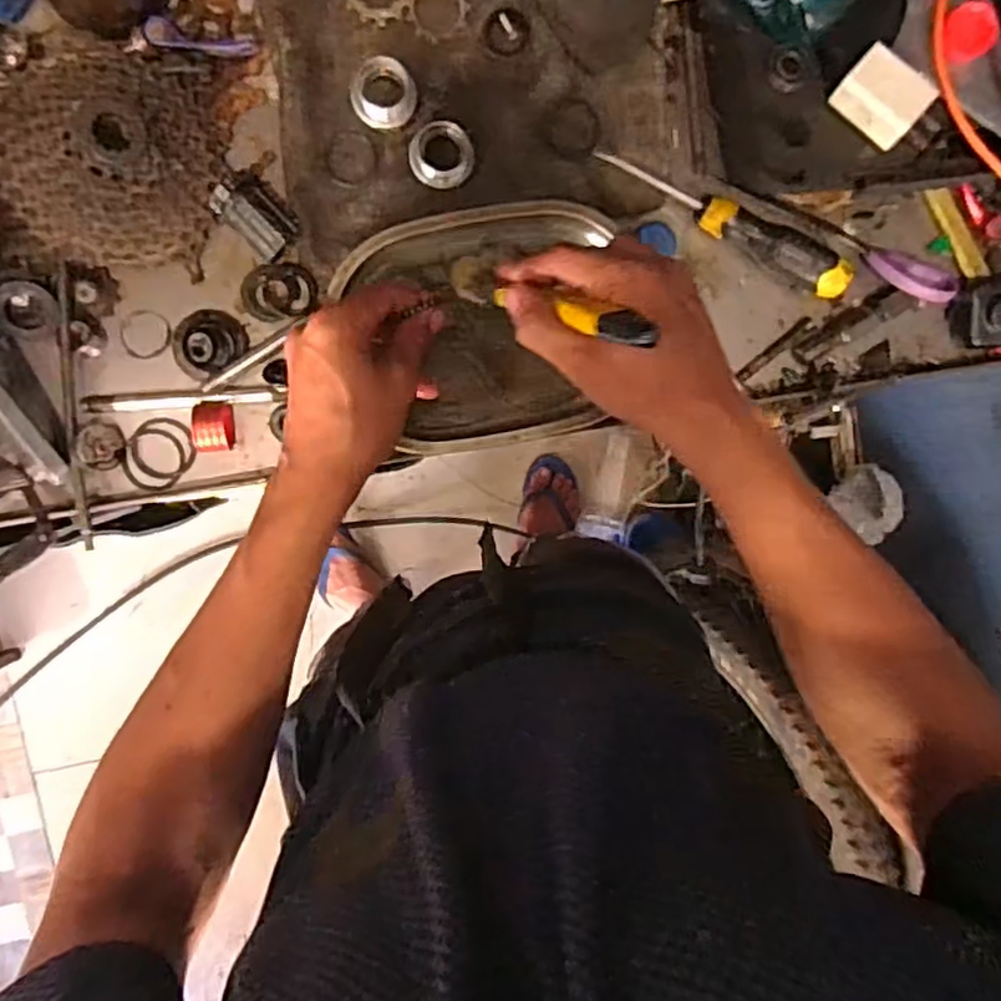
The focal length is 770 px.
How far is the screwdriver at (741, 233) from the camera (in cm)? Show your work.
Edges: (597, 149), (845, 294)
Physical span parallel to the image plane: about 20.3 cm
Apparent span = sqrt((845 - 597)^2 + (294 - 149)^2) = 287 px
Distance = focal length * physical span / apparent span = 770 * 20.3 / 287 = 54.5 cm
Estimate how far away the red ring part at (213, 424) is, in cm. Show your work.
Edges: (213, 401), (213, 452)
Physical span parallel to the image plane: about 3.4 cm
Apparent span = 452 - 401 = 51 px
Distance = focal length * physical span / apparent span = 770 * 3.4 / 51 = 51.3 cm
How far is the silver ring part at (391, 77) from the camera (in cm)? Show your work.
Edges: (384, 56), (384, 131)
Physical span parallel to the image plane: about 5.0 cm
Apparent span = 131 - 56 = 75 px
Distance = focal length * physical span / apparent span = 770 * 5.0 / 75 = 51.3 cm
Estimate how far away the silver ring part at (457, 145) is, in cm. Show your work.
Edges: (441, 119), (441, 190)
Physical span parallel to the image plane: about 4.8 cm
Apparent span = 190 - 119 = 71 px
Distance = focal length * physical span / apparent span = 770 * 4.8 / 71 = 52.1 cm
